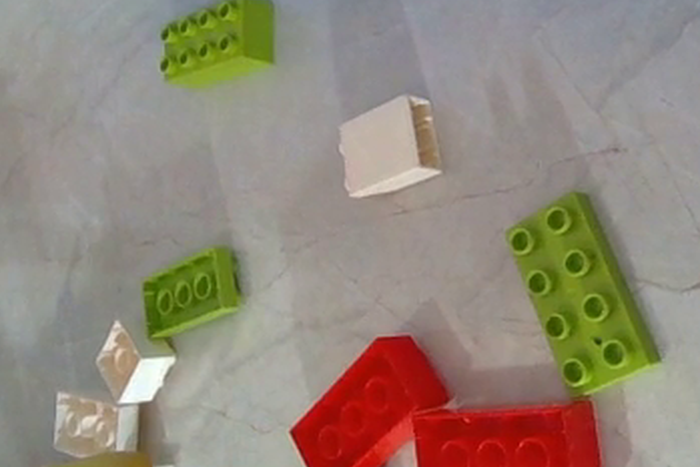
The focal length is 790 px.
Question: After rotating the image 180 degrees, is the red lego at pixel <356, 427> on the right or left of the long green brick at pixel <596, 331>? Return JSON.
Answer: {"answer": "right"}

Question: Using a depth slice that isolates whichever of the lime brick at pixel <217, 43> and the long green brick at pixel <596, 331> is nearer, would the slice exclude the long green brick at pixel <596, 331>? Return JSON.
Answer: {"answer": "no"}

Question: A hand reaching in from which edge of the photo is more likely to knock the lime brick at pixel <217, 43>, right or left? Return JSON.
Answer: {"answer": "left"}

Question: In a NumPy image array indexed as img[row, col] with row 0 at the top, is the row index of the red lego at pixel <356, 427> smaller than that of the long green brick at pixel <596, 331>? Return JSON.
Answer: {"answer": "no"}

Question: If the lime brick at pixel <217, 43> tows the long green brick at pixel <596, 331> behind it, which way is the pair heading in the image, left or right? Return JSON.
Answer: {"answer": "left"}

